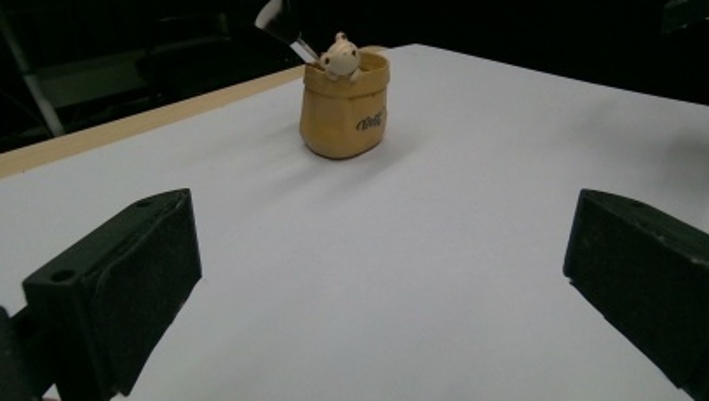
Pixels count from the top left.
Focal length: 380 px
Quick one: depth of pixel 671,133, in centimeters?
40.9 cm
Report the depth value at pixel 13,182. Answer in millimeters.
305 mm
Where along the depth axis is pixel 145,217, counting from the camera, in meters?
0.078 m
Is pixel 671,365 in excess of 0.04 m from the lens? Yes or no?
yes
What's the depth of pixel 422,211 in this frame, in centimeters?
28.8 cm
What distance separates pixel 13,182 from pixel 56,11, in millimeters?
1565 mm
